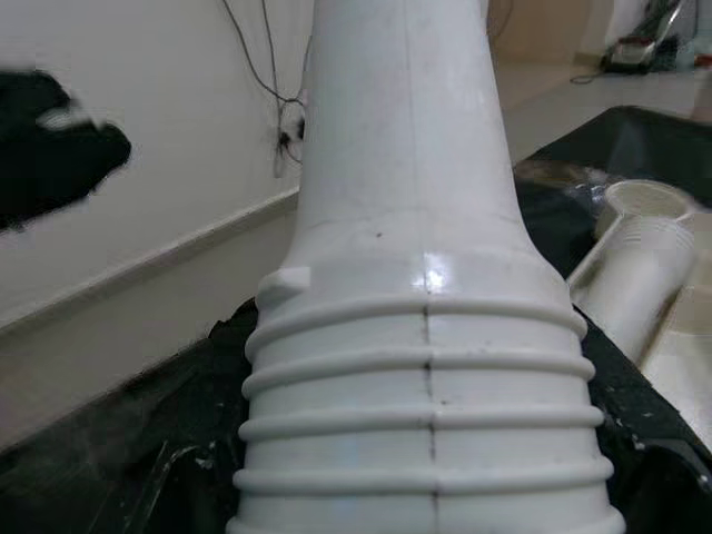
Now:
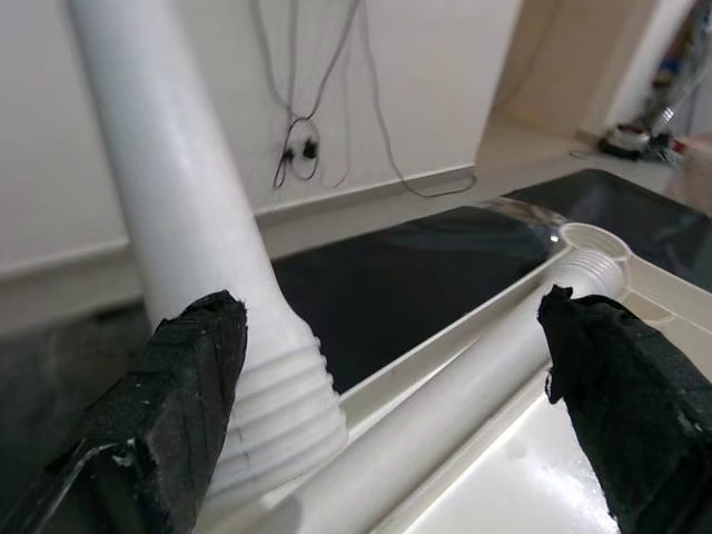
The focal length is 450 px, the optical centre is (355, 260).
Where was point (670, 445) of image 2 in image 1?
on the gripper
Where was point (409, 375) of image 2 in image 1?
hidden
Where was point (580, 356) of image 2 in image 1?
on the gripper
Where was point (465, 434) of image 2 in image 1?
hidden
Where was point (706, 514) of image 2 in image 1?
on the gripper
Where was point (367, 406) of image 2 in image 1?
hidden
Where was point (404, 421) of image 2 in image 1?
hidden
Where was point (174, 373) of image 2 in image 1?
on the gripper
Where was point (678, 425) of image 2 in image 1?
on the gripper
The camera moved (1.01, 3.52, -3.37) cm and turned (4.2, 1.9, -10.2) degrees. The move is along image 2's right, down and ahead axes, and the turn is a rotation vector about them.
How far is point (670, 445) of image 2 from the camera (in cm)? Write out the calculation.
Match in image 1: it moves with the camera, so can't triangulate
Depth ~ 6.3 cm
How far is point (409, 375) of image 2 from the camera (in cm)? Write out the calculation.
Match in image 1: hidden, so can't triangulate
Depth ~ 23.6 cm
